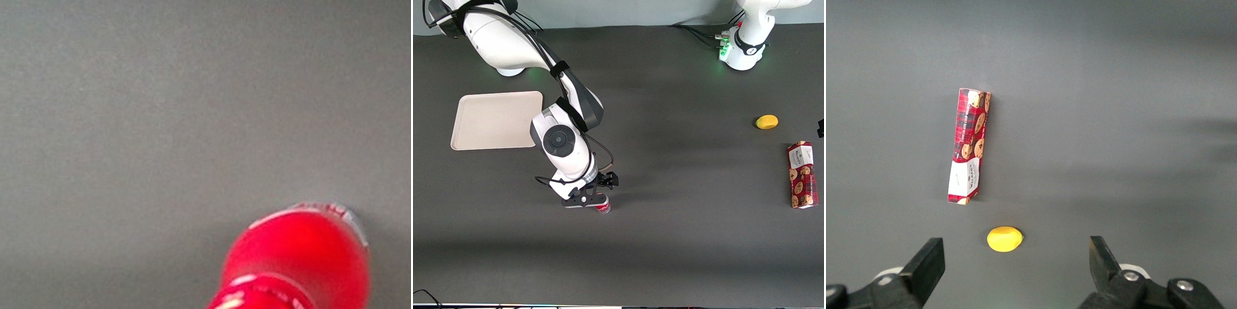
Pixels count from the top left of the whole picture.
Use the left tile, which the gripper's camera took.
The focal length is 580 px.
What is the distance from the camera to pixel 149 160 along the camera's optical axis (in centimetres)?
32.3

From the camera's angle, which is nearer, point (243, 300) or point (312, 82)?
point (243, 300)

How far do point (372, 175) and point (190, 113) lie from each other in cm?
10.2

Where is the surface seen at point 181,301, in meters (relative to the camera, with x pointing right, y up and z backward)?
(-0.013, -0.081, -0.315)

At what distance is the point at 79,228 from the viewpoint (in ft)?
1.084

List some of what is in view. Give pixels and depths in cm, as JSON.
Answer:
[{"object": "coke bottle", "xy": [289, 301], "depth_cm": 12.9}]

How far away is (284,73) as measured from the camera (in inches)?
12.09

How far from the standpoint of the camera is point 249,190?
0.309 meters

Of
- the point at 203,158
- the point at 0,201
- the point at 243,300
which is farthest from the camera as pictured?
the point at 0,201

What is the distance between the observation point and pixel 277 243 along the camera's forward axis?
0.566 feet

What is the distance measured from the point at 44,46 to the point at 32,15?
1.8 cm

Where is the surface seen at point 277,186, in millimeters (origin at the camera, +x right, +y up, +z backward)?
(38, -17, -305)

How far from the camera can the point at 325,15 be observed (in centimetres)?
30.3

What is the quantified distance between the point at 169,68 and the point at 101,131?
0.051m

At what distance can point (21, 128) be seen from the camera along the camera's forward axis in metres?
0.340

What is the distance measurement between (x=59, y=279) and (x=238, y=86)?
0.146 metres

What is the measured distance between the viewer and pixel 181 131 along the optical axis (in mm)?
319

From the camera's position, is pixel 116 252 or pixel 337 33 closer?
pixel 337 33
